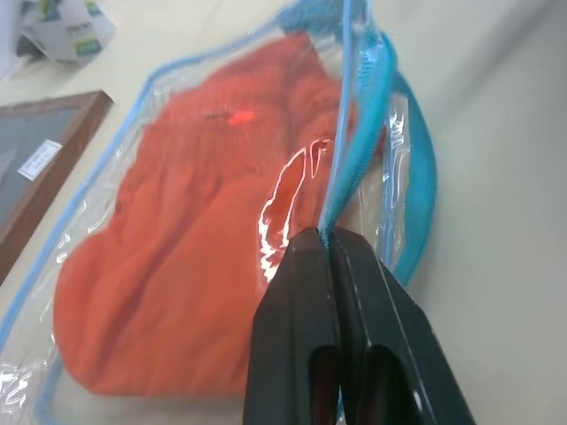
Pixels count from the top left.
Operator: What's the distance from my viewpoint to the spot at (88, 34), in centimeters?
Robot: 37.9 centimeters
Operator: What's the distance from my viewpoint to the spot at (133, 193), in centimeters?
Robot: 18.0 centimeters
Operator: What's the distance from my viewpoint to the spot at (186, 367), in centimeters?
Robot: 11.9 centimeters
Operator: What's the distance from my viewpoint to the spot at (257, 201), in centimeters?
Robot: 14.4 centimeters
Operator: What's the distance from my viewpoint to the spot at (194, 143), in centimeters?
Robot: 18.4 centimeters
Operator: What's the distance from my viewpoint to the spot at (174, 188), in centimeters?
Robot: 17.2 centimeters
